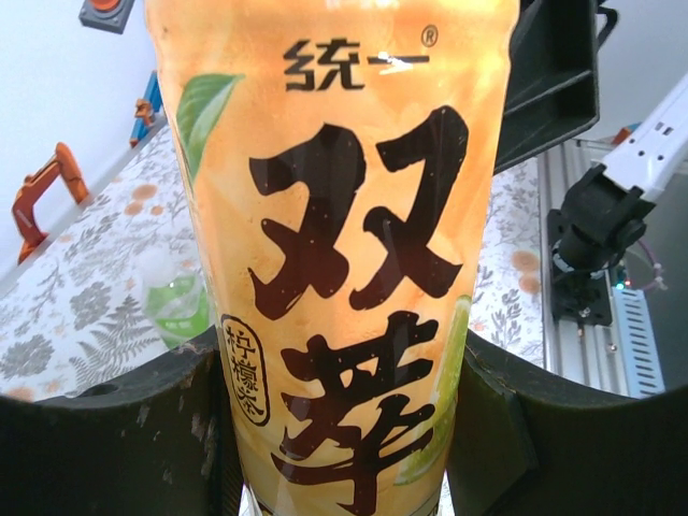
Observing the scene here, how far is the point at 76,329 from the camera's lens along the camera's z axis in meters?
0.530

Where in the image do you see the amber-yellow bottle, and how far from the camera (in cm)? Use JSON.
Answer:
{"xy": [344, 215], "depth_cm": 5.8}

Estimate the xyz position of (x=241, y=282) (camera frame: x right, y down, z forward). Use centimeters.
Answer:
(-1.5, 0.4, 6.6)

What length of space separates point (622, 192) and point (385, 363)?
502 millimetres

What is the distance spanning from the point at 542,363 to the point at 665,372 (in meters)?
0.142

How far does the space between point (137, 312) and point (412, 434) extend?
0.543 m

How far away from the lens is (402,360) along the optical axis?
0.071 m

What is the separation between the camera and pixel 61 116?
65.3cm

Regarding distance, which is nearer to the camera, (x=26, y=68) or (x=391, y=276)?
(x=391, y=276)

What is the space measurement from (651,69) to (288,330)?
2.733ft

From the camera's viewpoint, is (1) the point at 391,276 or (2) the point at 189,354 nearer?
(1) the point at 391,276

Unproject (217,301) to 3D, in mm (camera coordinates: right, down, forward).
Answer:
(-21, 7, 74)

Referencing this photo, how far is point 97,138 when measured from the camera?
28.68 inches

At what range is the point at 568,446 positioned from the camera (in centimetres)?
5.5

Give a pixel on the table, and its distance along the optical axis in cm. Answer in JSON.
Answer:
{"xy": [75, 312], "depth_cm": 54.7}

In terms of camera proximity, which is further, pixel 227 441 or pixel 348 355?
pixel 227 441

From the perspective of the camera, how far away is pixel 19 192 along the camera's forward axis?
1.998 ft

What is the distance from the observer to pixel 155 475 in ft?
0.214

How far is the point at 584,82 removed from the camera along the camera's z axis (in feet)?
0.564
